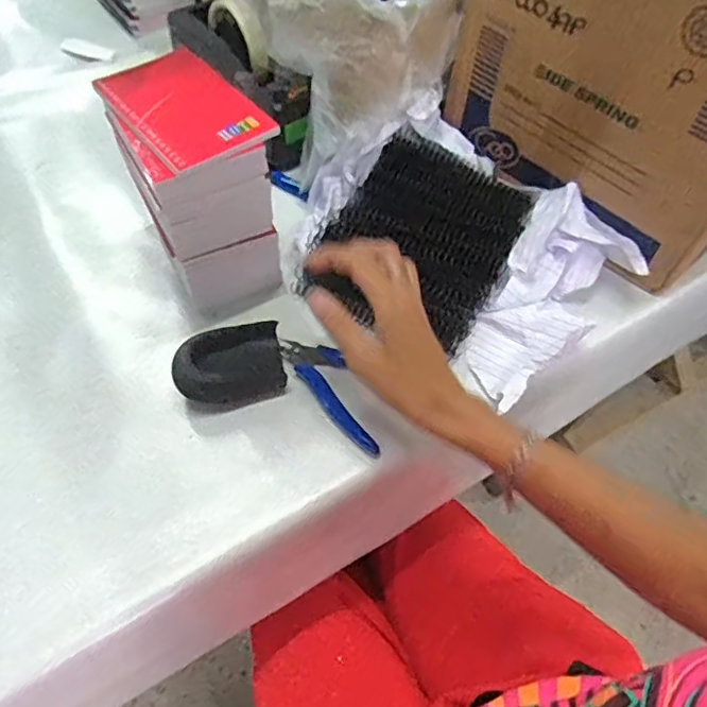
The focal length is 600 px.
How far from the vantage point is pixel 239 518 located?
41.9 cm

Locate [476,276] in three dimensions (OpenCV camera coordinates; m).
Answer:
(0.110, -0.069, 0.537)

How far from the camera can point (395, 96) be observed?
52.5cm

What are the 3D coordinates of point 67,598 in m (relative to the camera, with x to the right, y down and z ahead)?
(-0.184, 0.158, 0.387)

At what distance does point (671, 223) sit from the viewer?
0.497 metres

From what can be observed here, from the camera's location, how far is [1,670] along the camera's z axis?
0.363 meters

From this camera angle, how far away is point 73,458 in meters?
0.444

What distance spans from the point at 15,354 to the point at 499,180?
473 millimetres

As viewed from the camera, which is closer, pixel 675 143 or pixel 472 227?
pixel 675 143

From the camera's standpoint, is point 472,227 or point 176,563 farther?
point 472,227

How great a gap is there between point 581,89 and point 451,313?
0.677ft

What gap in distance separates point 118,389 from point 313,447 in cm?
16.6

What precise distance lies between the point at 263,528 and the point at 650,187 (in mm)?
407

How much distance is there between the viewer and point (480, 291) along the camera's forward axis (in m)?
0.531

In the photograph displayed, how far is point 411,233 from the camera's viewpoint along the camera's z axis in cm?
54.6

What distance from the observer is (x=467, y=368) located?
1.623 feet

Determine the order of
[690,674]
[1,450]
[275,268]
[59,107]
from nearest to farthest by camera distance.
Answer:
[690,674], [1,450], [275,268], [59,107]

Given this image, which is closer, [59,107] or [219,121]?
[219,121]

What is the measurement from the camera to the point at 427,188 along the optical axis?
571 mm

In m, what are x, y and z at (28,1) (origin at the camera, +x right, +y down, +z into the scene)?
(-0.437, -0.472, 0.806)

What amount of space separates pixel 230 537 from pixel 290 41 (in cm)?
42.6

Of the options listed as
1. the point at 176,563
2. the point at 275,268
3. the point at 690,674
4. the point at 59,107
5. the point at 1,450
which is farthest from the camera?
the point at 59,107

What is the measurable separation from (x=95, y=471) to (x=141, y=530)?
0.061 m
